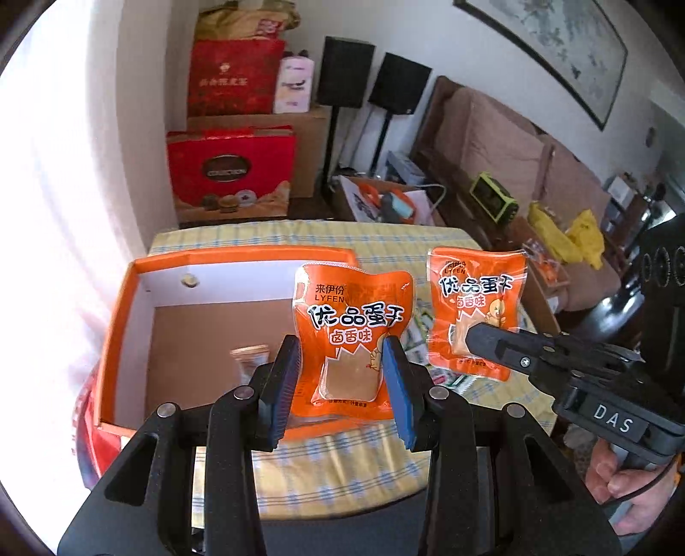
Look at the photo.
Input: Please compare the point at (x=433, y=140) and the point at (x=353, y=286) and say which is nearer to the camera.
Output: the point at (x=353, y=286)
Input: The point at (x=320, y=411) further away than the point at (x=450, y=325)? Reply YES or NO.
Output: NO
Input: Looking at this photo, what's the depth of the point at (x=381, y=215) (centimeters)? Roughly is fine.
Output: 80 centimetres
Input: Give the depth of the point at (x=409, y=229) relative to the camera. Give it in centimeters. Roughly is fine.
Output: 47 centimetres
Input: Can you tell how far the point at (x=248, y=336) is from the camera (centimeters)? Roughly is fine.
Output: 27 centimetres
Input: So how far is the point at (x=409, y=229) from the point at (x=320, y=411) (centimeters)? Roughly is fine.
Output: 41 centimetres
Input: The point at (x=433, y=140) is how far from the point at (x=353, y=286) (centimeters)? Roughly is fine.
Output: 117 centimetres
